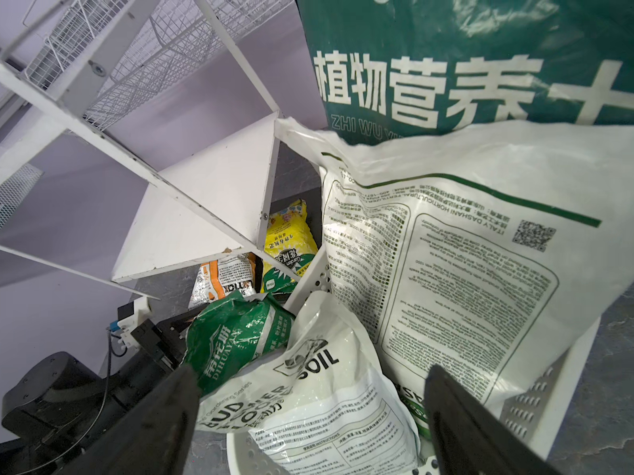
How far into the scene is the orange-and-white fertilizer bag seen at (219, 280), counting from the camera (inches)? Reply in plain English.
The orange-and-white fertilizer bag seen at (219, 280) is at a depth of 16.3 inches.
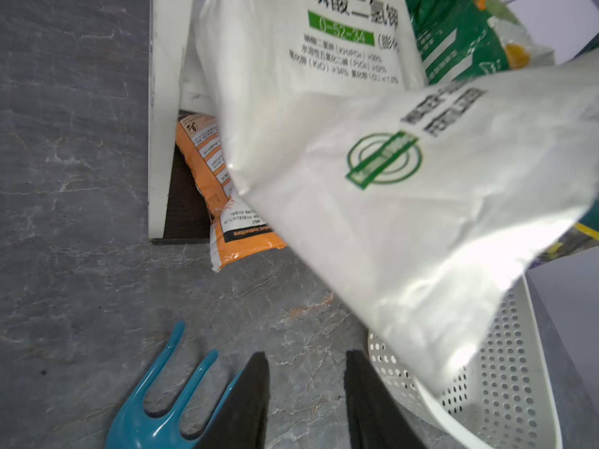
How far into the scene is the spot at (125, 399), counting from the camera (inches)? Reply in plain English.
The spot at (125, 399) is at a depth of 7.7 inches.
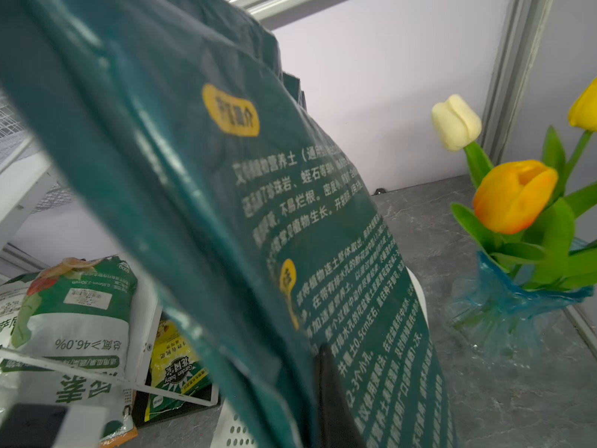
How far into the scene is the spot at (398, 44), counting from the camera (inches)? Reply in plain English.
The spot at (398, 44) is at a depth of 15.4 inches.
